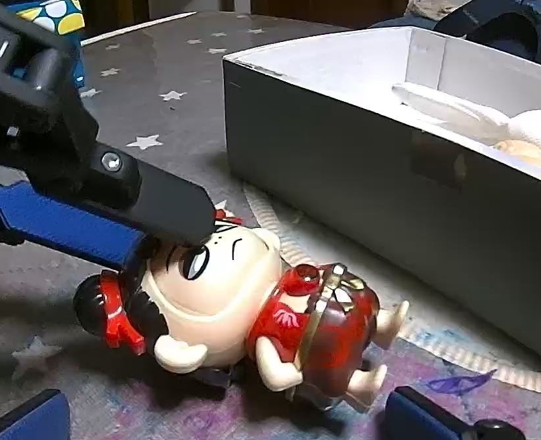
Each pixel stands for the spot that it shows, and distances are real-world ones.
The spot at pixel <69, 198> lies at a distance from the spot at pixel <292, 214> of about 15.0cm.
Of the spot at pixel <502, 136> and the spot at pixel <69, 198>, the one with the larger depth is the spot at pixel <502, 136>.
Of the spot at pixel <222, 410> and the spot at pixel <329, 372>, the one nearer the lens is the spot at pixel <329, 372>.
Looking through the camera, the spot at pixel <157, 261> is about 14.5cm away.
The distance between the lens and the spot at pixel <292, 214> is 25.1cm.
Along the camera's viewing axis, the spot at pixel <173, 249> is 14.5cm out.
